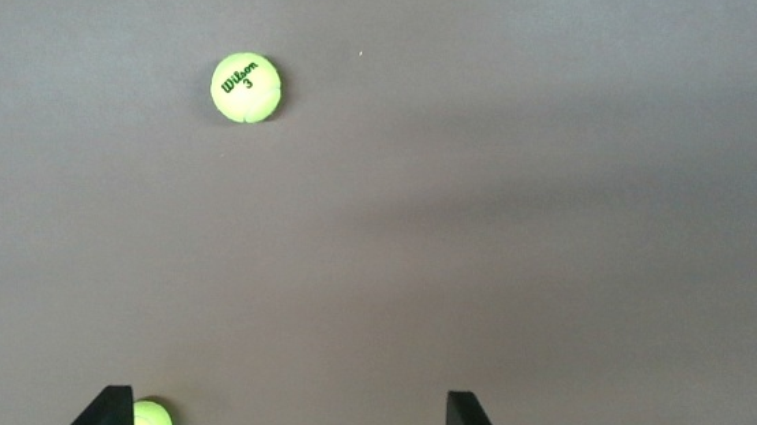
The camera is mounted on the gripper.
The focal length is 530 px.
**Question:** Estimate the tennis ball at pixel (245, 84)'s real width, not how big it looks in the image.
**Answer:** Around 6.7 cm across.

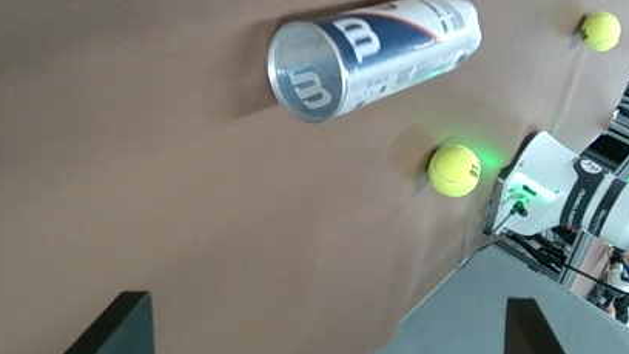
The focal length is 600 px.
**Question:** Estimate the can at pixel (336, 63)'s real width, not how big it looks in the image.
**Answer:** Around 7.0 cm across.

